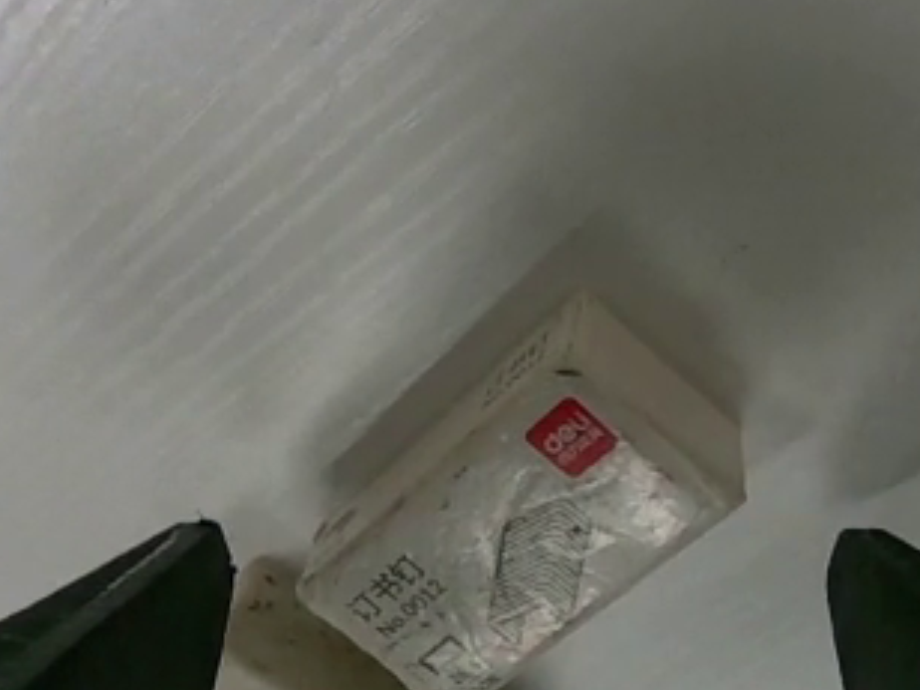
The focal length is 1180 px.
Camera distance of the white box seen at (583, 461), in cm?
13.8
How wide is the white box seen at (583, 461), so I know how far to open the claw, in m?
0.031
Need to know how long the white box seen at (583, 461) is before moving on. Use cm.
5.5
